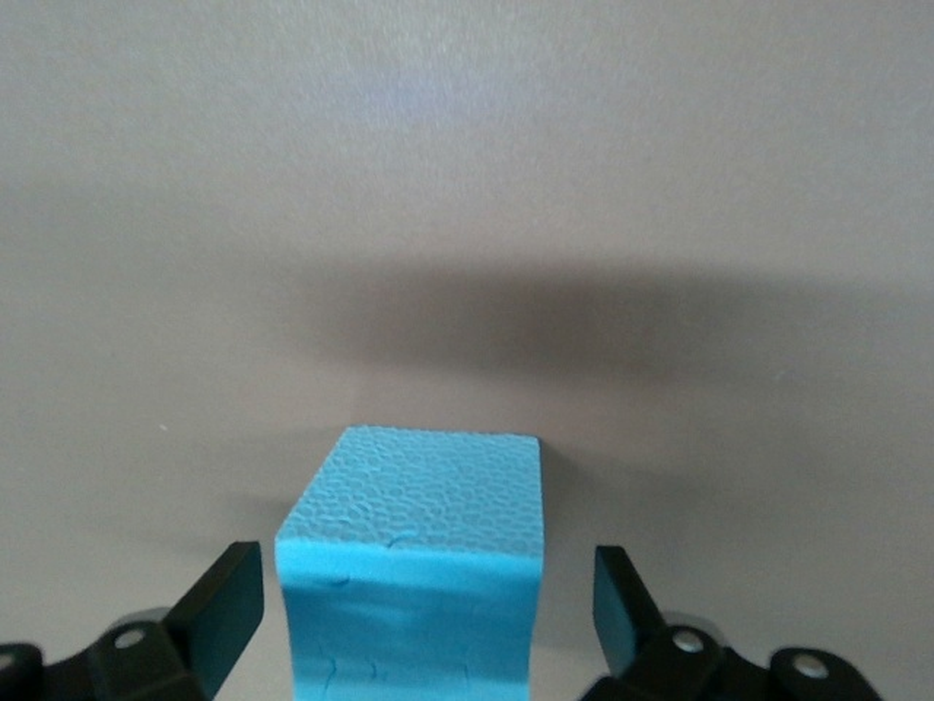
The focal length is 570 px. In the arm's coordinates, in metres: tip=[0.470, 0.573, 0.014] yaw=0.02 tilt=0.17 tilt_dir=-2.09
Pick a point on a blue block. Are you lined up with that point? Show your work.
Blue block: pixel (410, 548)
Spot straight below the gripper: (433, 558)
Gap right in the picture ≈ 0.000 m
Gap up in the picture ≈ 0.025 m
Picture right, in the arm's axes = (cos(yaw), sin(yaw)) = (cos(0.02), sin(0.02)) = (1.000, 0.020)
Picture up, in the arm's axes = (-sin(yaw), cos(yaw)) = (-0.020, 1.000)
Move = gap right × picture right + gap up × picture up = 0.000 × (1.000, 0.020) + 0.025 × (-0.020, 1.000) = (-0.001, 0.025) m
Goal = tip + move = (0.470, 0.573) + (-0.001, 0.025) = (0.469, 0.598) m
Distance to move = √((-0.001)² + 0.025²) = 0.025 m
Lined up (within 0.02 m)? 0.025 ≥ 0.02, so no
